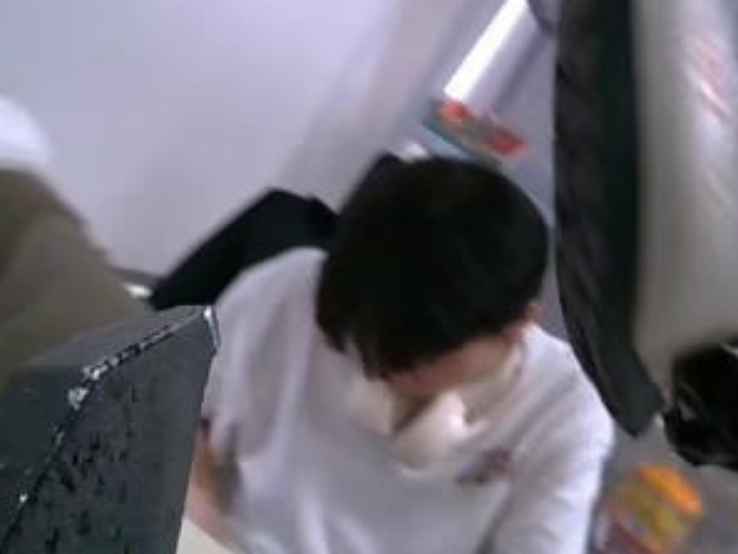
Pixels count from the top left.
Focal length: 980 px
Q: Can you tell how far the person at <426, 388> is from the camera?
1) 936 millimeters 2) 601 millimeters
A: 1)
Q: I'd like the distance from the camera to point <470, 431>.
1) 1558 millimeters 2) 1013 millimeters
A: 2)
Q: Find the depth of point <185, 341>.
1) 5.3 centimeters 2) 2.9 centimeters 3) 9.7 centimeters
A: 3)
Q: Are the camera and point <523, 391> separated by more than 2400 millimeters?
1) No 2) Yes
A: 1)
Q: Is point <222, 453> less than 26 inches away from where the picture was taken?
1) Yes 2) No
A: 2)
